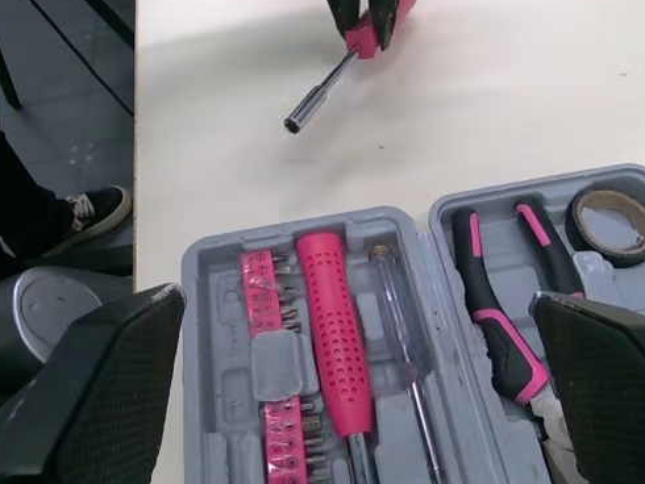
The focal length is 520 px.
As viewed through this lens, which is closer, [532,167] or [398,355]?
[398,355]

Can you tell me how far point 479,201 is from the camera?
259 millimetres

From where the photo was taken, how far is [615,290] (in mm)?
229

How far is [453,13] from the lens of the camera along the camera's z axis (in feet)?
1.204

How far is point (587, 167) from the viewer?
0.936 ft

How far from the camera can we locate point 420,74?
338mm

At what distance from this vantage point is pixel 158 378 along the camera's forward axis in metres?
0.083

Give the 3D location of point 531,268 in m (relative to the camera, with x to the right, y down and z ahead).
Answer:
(0.101, 0.013, 0.247)

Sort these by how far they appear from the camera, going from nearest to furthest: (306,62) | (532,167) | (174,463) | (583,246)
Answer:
(174,463) < (583,246) < (532,167) < (306,62)

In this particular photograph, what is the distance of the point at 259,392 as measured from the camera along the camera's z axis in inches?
8.56

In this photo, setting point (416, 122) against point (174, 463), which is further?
point (416, 122)

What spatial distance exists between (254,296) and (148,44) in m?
0.247

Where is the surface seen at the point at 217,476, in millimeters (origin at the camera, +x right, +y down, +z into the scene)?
(-42, 95, 201)

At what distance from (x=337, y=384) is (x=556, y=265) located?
0.374ft

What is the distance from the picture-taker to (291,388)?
0.217 m

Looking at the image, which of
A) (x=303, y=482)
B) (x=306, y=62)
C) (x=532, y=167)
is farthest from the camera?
(x=306, y=62)

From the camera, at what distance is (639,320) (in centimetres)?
7.6

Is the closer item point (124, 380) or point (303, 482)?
point (124, 380)

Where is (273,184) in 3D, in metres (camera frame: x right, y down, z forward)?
(-0.029, -0.033, 0.302)

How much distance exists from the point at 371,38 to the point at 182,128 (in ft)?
0.432

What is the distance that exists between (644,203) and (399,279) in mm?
127

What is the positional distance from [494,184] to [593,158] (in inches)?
2.31

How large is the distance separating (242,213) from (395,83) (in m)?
0.133
